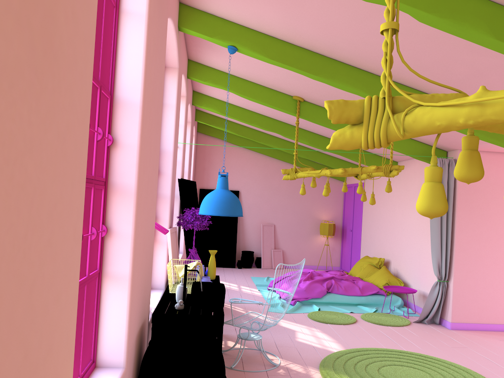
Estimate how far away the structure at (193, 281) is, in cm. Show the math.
Edges: (186, 264), (184, 303)
Actual size ≈ 39.4 cm
Size in pixels = sqrt((186 - 184)^2 + (303 - 264)^2) = 39 px
Focal length ≈ 440 px
Distance = focal length * actual size / size in pixels = 440 * 39.4 / 39 = 444.5 cm
